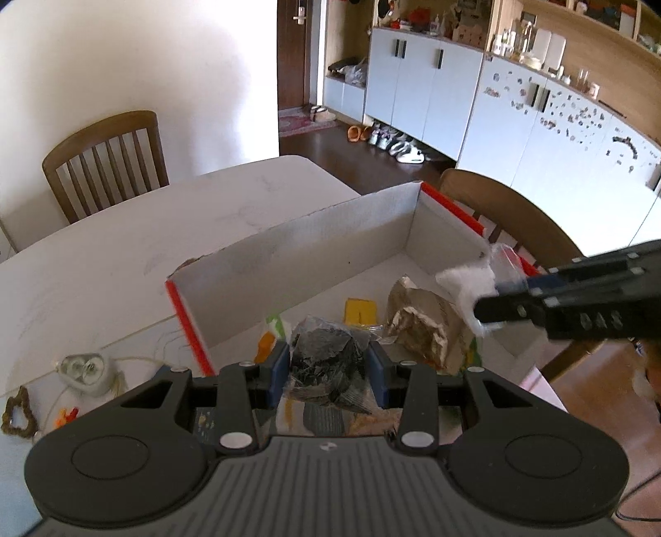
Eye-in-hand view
camera range to point column 349, row 108 = 2.55 m.
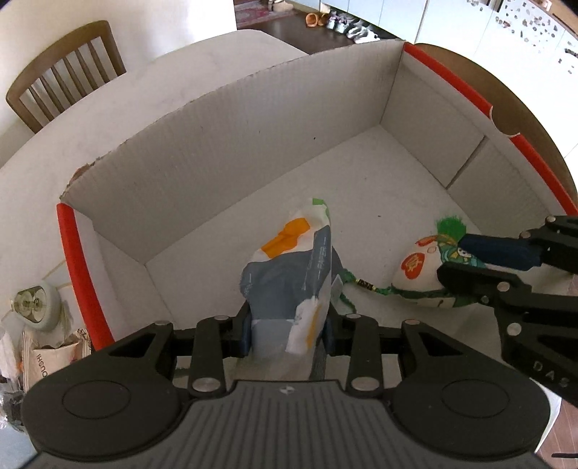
camera range to point column 102, row 275 = 0.12 m.
